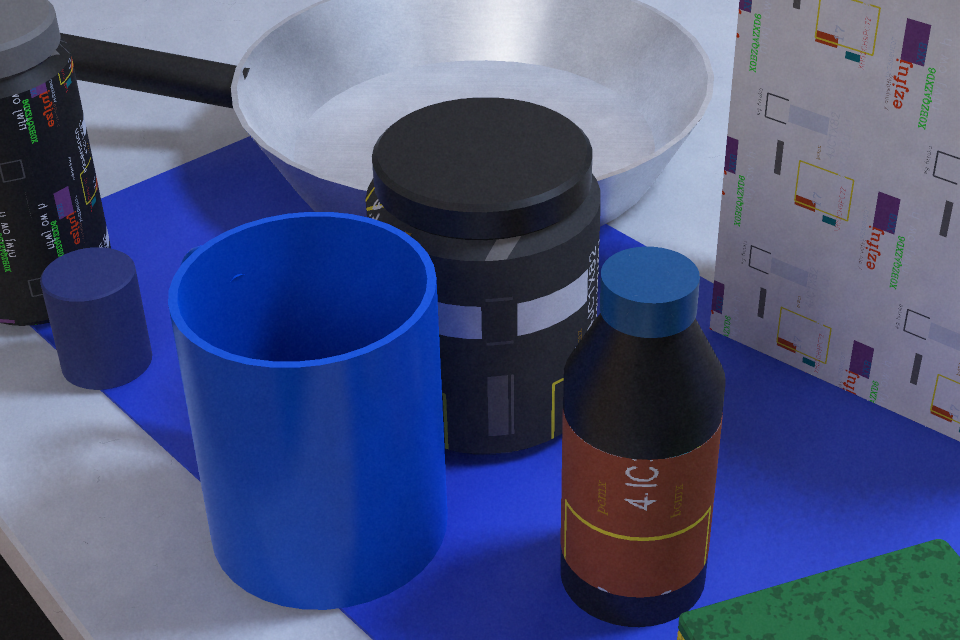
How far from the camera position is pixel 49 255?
631 mm

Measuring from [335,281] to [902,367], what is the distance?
22.5cm

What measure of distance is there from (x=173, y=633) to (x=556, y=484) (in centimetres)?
15.2

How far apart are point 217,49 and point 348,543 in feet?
1.48

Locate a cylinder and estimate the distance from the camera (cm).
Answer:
(97, 317), 59.5 cm

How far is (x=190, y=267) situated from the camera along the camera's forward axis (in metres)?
0.50

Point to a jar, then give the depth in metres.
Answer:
[497,256], 0.518 metres

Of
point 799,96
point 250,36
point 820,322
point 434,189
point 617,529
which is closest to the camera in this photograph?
point 617,529

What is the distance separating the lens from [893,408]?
0.59 meters

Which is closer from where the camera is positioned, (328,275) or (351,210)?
(328,275)

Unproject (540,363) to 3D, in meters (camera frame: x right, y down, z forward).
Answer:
(0.023, 0.016, 0.551)

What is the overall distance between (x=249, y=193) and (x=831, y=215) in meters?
0.30

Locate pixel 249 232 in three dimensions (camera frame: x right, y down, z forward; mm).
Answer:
(-80, -31, 516)

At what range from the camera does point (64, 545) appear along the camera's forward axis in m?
0.55

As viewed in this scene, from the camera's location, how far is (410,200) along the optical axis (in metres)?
0.52

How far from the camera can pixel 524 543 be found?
1.775 feet

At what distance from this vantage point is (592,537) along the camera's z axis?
49.0cm

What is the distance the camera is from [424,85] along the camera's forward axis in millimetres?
817

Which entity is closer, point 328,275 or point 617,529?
point 617,529
